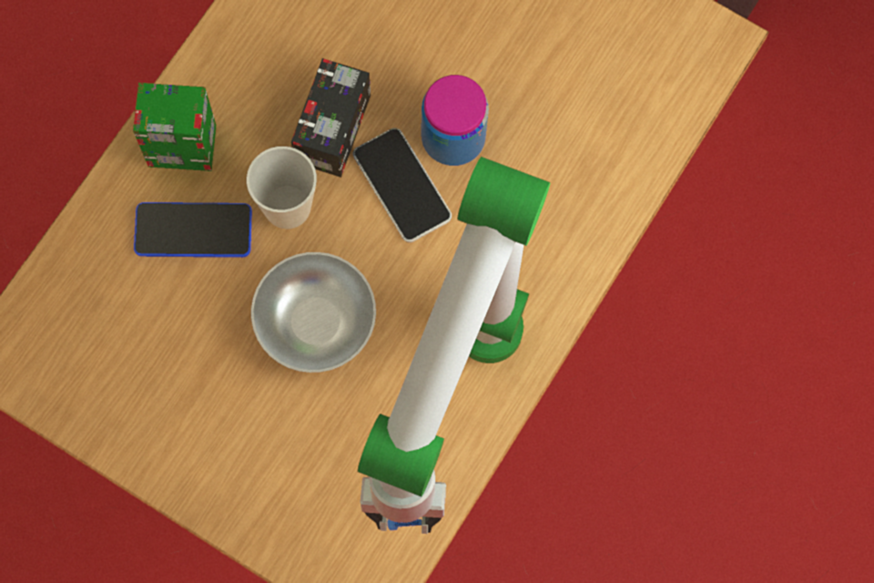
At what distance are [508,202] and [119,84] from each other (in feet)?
6.04

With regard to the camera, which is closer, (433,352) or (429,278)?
(433,352)

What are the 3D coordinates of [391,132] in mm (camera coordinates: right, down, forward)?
(-61, -212, 2360)

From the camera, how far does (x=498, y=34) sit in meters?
2.41

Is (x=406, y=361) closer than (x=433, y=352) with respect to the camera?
No

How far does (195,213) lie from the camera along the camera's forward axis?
232.6cm

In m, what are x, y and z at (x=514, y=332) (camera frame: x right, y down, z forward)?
(0.096, 0.051, 2.194)

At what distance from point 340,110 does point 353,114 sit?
18mm

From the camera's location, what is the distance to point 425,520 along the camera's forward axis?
2028 mm

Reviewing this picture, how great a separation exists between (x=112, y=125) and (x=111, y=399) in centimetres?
118.3

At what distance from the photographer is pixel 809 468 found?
317.6 cm

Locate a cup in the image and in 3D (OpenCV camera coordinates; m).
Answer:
(282, 186), at (-0.204, -0.139, 2.341)

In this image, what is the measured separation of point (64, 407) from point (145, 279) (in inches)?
7.72

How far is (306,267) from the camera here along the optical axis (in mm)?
2289

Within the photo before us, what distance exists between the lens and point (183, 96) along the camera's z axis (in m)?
2.23

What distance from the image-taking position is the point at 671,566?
10.252ft

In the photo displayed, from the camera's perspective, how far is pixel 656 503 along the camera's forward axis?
315.5 centimetres
